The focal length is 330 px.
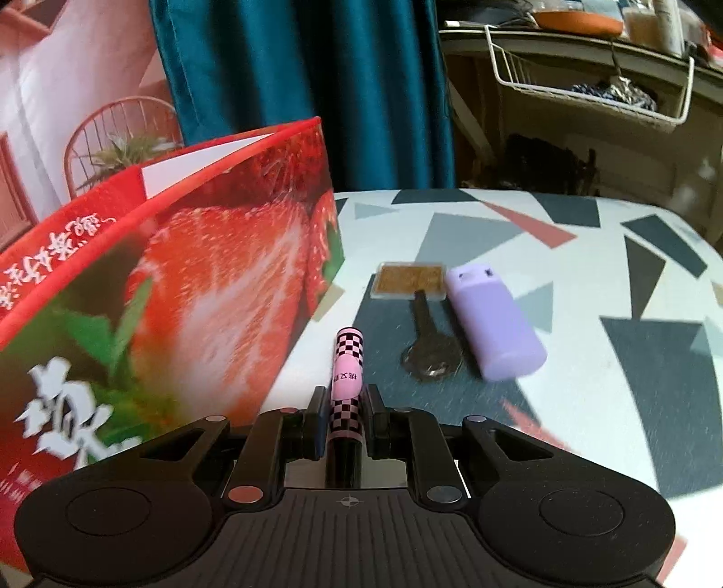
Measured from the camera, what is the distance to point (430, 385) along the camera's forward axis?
0.19 m

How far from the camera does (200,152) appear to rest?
0.27 meters

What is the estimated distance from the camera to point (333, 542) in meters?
0.04

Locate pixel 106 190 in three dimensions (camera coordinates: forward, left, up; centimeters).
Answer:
(26.7, 24.6, 13.0)

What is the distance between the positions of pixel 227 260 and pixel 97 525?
13.0 centimetres

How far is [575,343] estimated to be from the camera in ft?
0.61

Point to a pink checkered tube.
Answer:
[348,371]

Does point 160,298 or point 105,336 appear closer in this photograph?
point 105,336

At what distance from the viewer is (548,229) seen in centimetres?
30.6

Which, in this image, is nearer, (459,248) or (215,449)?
(215,449)

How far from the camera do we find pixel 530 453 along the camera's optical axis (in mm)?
68

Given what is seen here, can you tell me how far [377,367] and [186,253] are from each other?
0.13m

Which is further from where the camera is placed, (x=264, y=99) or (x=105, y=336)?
(x=264, y=99)

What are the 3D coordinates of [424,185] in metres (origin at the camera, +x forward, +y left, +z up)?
(0.595, -0.150, 0.248)

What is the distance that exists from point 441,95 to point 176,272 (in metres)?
0.60

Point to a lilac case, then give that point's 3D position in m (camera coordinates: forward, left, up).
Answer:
[497, 326], at (0.183, -0.088, -0.006)

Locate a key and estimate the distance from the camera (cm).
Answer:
[429, 348], 20.7 cm

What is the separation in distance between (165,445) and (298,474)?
0.295 ft

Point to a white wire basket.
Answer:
(588, 76)

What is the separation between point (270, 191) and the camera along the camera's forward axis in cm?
17.9

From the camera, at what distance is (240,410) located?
17.2 cm
